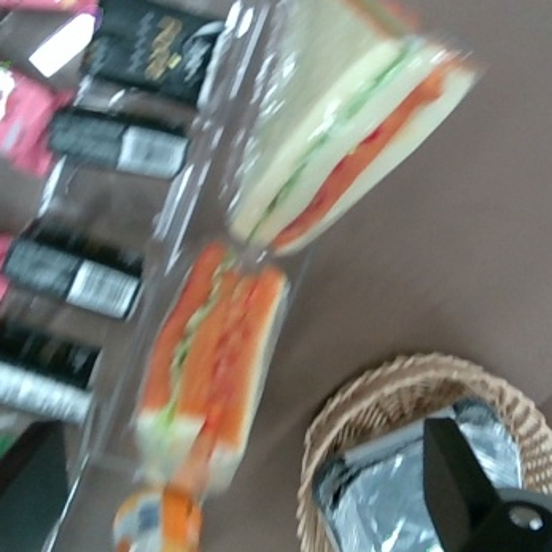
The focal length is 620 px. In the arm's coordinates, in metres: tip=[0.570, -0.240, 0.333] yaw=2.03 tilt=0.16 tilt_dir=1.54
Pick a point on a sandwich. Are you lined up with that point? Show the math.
Sandwich: at (212, 365)
Spot straight below the gripper: (223, 248)
Gap right in the image ≈ -0.009 m
Gap up in the image ≈ -0.034 m
Image right, in the arm's axes = (cos(yaw), sin(yaw)) = (cos(2.03), sin(2.03)) = (-0.443, 0.896)
Image up, in the arm's axes = (-sin(yaw), cos(yaw)) = (-0.896, -0.443)
Move = gap right · image right + gap up · image up = -0.009 · (-0.443, 0.896) + (-0.034) · (-0.896, -0.443) = (0.034, 0.007) m
Goal = tip + move = (0.570, -0.240) + (0.034, 0.007) = (0.604, -0.233) m
Length of the move = √(0.034² + 0.007²) = 0.035 m
Lined up (within 0.02 m)? 0.035 ≥ 0.02, so no
